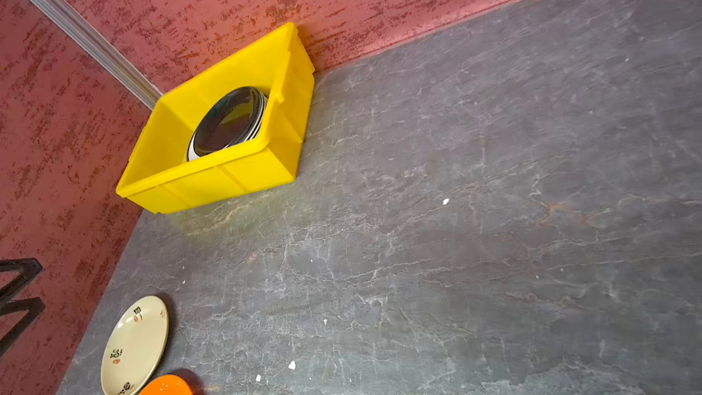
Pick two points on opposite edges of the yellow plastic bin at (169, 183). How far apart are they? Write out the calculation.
Real size ~ 38.8 cm
Edges: (124, 197), (313, 88)
Size in the image = sqrt((313 - 124)**2 + (197 - 88)**2) = 218 px
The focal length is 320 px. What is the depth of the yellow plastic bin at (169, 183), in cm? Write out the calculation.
Distance = focal length * real size / size in the image = 320 * 38.8 / 218 = 57.0 cm
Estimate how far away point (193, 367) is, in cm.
43.5
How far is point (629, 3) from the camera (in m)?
0.331
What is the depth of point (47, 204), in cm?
62.5
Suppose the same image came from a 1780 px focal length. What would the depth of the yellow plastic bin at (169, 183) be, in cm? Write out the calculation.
Distance = focal length * real size / size in the image = 1780 * 38.8 / 218 = 316.8 cm
